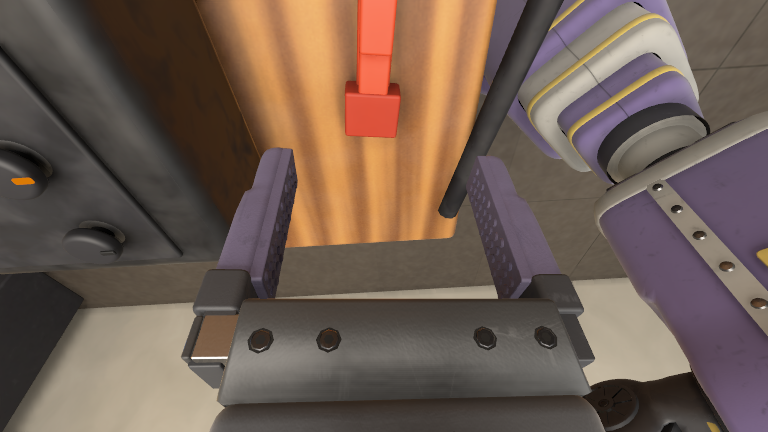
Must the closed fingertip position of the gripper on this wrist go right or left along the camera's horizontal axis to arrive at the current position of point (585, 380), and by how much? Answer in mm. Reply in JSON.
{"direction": "right", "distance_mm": 38}

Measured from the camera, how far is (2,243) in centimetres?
24.7

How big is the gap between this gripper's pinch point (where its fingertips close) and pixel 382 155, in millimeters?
244

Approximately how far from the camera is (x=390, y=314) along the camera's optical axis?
0.07m

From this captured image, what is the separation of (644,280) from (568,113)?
0.28 metres

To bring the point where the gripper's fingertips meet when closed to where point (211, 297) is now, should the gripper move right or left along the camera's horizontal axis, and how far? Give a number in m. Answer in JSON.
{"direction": "left", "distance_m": 0.040}

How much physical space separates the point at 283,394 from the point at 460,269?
199.4cm

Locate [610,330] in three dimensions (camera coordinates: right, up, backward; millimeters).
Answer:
(1312, -663, -1903)

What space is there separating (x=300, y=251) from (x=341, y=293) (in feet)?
1.68

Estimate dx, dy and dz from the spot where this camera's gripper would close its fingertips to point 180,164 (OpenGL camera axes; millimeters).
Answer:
(-134, 15, -86)

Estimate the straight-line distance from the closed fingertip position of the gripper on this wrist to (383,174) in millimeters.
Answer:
262

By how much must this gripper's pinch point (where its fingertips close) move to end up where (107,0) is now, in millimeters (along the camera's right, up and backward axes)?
(-136, 87, -32)

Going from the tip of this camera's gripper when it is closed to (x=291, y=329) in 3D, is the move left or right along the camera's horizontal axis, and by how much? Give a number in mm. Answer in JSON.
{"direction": "left", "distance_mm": 19}

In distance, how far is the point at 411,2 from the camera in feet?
0.84

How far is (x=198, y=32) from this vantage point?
0.791 ft

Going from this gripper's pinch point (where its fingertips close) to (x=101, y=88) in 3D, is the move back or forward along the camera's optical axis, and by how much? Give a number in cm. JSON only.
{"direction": "forward", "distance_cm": 4.0}

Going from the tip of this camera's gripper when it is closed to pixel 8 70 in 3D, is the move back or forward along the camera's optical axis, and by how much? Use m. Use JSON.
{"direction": "forward", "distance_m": 0.024}

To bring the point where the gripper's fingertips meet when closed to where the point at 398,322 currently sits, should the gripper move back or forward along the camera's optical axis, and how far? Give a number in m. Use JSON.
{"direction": "back", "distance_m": 0.061}

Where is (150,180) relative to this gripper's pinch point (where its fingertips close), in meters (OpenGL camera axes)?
(-0.153, 0.004, -0.085)

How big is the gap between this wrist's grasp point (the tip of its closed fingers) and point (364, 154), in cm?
24.3
